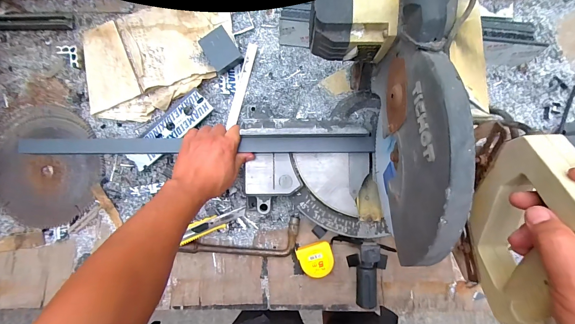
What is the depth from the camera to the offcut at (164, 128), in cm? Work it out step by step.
Opposite edges: (132, 161), (204, 98)
Real span across the view ~ 20.7 cm
Apparent span = sqrt((204 - 132)**2 + (161 - 98)**2) = 96 px
Focal length ~ 290 px
Distance = focal length * real span / apparent span = 290 * 20.7 / 96 = 62.5 cm
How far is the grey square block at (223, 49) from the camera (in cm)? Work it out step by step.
Opposite edges: (209, 32), (231, 68)
Real span across the view ~ 8.9 cm
Apparent span = sqrt((231 - 209)**2 + (68 - 32)**2) = 42 px
Distance = focal length * real span / apparent span = 290 * 8.9 / 42 = 61.5 cm
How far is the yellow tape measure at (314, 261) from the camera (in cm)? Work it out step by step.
Opposite edges: (311, 243), (322, 277)
Real span across the view ~ 7.5 cm
Apparent span = sqrt((322 - 311)**2 + (277 - 243)**2) = 36 px
Distance = focal length * real span / apparent span = 290 * 7.5 / 36 = 60.4 cm
